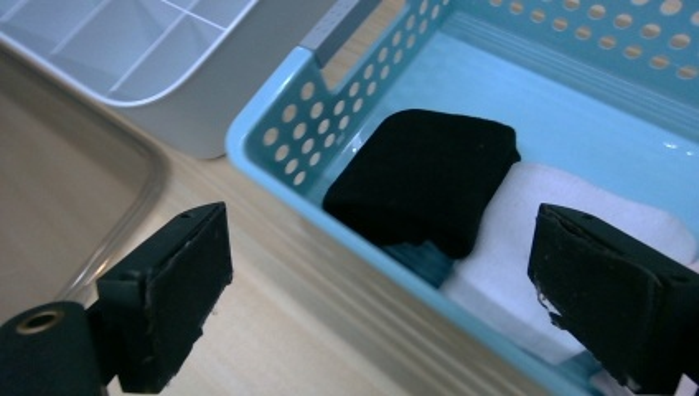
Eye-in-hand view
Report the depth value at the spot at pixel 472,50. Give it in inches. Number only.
10.0
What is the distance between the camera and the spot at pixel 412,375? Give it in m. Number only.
0.191
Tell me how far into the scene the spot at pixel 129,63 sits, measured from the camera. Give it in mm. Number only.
279
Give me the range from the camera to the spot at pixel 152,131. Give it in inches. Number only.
8.2
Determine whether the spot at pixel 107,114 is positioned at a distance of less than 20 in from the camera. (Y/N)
Y
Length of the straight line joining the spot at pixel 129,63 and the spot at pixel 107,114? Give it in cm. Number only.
4.4
